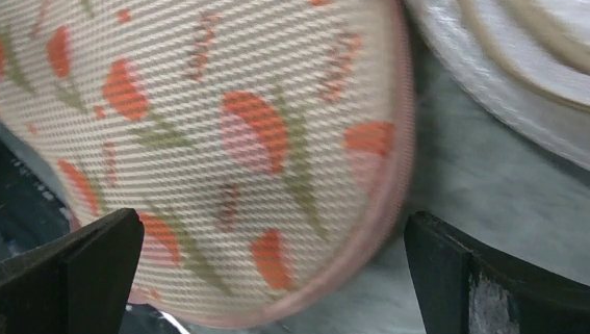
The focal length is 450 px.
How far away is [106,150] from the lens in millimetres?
174

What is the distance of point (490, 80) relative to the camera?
125mm

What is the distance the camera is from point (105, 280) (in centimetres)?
12.0

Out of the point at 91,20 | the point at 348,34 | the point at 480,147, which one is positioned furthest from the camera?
the point at 91,20

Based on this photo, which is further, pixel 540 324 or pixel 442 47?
pixel 442 47

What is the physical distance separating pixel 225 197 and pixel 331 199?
0.041 metres

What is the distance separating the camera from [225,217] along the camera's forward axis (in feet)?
0.526

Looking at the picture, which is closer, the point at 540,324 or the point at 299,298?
the point at 540,324

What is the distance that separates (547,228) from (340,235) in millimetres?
64

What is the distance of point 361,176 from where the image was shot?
0.427 ft

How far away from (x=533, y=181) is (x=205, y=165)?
10.6 centimetres

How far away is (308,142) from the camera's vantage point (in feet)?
0.447

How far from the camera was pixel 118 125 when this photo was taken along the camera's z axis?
166 millimetres

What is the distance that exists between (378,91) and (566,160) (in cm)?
6.2

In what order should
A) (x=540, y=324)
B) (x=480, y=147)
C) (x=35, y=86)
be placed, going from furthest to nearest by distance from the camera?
(x=35, y=86) > (x=480, y=147) > (x=540, y=324)

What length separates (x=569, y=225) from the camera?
13.7 cm

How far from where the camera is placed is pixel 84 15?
17.1cm

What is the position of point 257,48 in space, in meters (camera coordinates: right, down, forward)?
(-0.011, -0.036, 0.137)

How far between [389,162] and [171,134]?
0.076 m

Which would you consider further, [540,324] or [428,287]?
[428,287]

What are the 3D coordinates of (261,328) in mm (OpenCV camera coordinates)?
(-15, 75, 209)

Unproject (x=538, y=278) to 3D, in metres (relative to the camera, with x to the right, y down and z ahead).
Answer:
(0.047, 0.022, 0.087)

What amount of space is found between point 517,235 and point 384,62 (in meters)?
0.072
